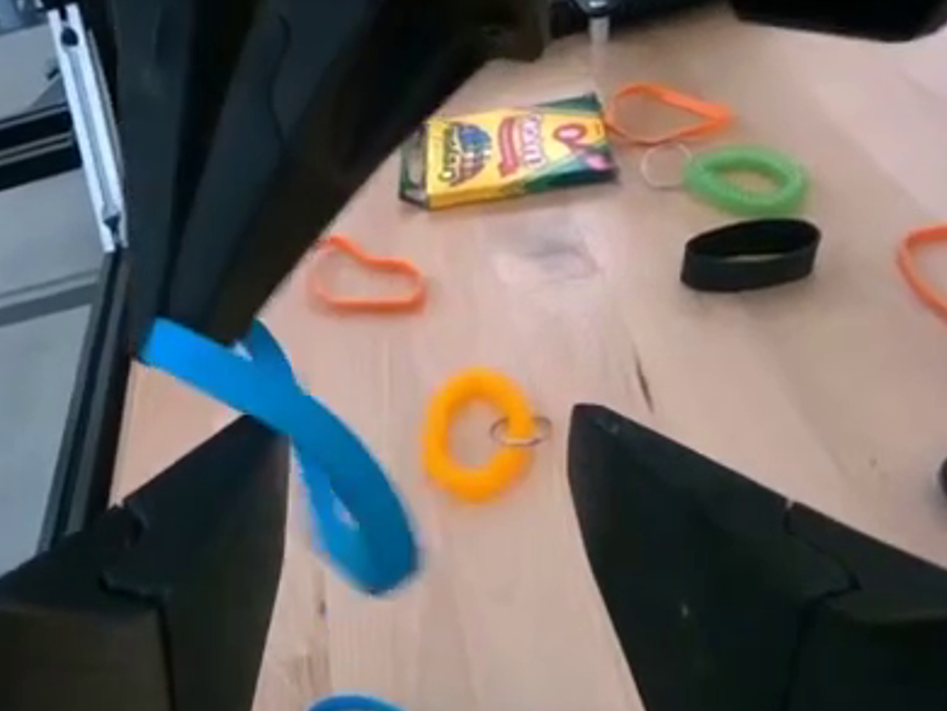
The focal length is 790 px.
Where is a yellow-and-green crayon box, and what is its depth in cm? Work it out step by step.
Position in the image: (506, 151)
Endpoints: (402, 168), (606, 137)
Size in pixels = sqrt((606 - 402)**2 + (168 - 137)**2) = 206 px
Actual size ~ 11.1 cm
Depth = focal length * actual size / size in pixels = 790 * 11.1 / 206 = 42.6 cm
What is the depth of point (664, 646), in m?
0.081
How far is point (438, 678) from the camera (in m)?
0.258
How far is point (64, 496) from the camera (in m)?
0.348
